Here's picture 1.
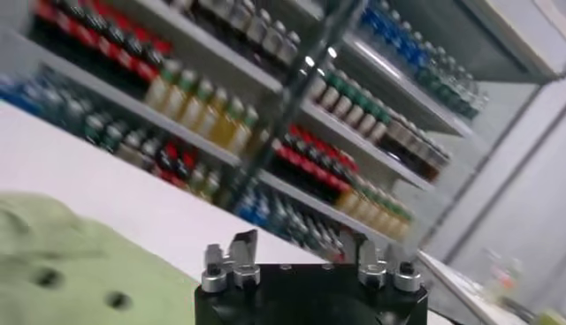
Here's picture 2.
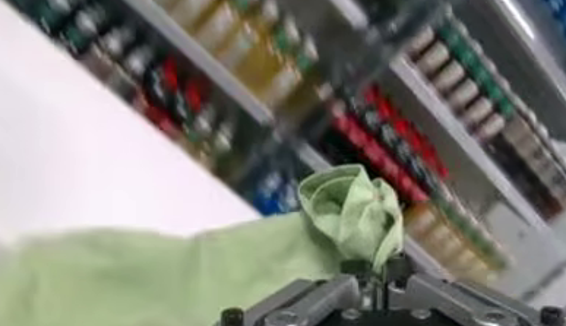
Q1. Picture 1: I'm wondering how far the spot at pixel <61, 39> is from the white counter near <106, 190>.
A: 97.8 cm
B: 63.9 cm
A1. A

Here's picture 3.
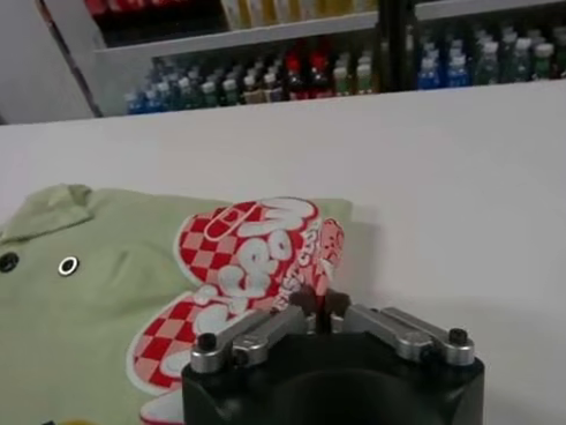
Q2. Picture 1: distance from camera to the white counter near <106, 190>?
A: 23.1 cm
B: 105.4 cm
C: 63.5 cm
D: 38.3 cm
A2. D

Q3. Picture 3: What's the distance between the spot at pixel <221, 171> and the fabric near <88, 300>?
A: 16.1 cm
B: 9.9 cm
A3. A

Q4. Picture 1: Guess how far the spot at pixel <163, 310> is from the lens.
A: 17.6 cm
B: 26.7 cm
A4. B

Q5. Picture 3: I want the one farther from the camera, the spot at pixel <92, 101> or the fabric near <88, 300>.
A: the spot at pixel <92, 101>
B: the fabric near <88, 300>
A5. A

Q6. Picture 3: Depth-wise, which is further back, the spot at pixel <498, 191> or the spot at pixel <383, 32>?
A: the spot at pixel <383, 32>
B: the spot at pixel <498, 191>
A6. A

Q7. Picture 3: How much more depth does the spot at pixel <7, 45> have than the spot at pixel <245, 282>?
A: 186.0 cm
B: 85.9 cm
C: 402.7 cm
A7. A

